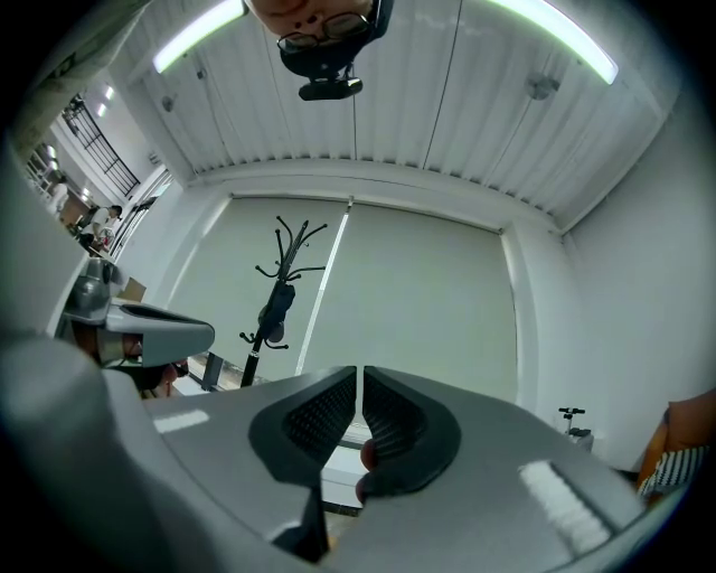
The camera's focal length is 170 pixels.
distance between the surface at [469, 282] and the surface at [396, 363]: 91 cm
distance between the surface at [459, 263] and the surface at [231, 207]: 280 cm
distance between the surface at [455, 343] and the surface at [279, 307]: 120 cm
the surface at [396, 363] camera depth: 108 cm
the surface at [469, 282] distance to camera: 130 cm
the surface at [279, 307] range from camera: 69 cm
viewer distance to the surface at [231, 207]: 183 cm
